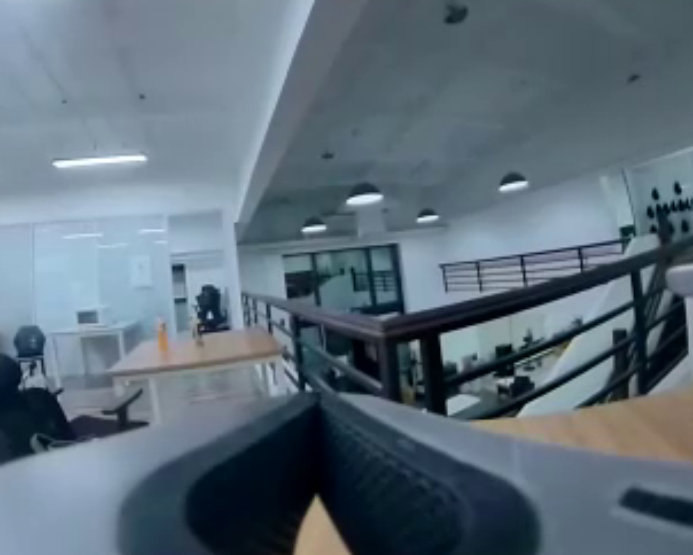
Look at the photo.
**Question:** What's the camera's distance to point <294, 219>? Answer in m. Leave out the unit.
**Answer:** 6.235

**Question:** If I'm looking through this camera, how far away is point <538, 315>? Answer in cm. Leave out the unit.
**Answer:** 813.0

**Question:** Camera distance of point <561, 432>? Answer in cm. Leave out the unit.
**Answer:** 70.4

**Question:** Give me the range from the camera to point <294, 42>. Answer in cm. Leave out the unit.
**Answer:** 126.6

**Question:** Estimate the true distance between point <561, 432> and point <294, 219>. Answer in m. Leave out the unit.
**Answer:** 5.888

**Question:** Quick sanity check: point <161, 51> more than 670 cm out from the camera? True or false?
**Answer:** false

